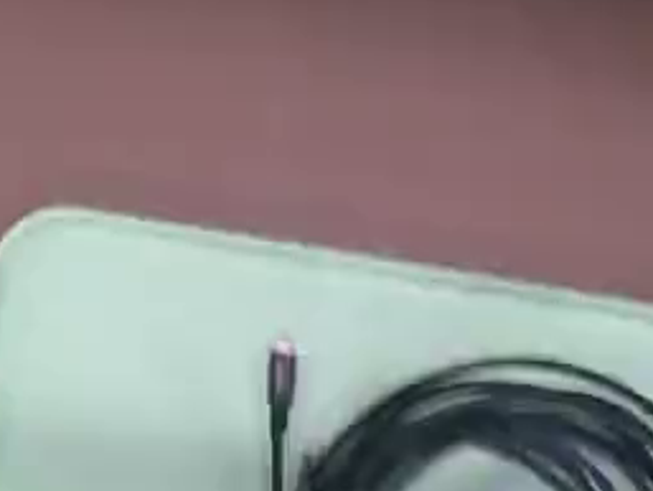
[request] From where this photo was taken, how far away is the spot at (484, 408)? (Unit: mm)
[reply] 431 millimeters
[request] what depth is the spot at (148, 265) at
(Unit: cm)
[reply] 44.4 centimeters
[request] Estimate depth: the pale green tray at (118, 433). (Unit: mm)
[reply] 433 millimeters
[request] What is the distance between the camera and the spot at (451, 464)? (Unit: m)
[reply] 0.441 meters
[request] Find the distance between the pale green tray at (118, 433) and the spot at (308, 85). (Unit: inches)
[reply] 7.1 inches
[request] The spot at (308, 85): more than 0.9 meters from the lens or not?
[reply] no
